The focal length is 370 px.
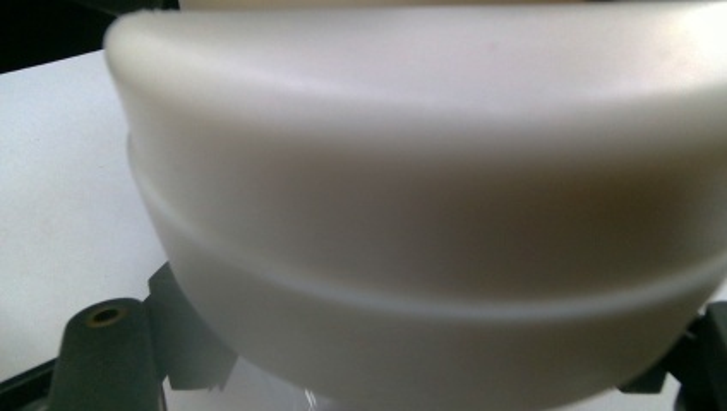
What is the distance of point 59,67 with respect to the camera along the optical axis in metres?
0.347

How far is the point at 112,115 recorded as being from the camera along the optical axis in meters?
0.274

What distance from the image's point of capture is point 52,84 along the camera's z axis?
317 mm

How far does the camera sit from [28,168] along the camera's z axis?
0.219 metres

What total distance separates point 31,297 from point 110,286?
29 millimetres

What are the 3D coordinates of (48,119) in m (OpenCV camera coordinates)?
(-0.227, -0.062, 0.268)

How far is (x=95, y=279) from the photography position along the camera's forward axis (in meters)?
0.156

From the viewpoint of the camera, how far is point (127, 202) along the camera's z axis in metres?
0.196

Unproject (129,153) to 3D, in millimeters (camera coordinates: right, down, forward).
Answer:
(-150, -33, 237)

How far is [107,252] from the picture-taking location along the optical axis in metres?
0.169

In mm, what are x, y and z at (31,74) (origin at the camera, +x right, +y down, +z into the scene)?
(-296, -117, 332)

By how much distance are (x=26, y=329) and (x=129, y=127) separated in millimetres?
162

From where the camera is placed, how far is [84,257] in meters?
0.166

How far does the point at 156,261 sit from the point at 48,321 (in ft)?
0.137

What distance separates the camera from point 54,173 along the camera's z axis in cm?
21.6
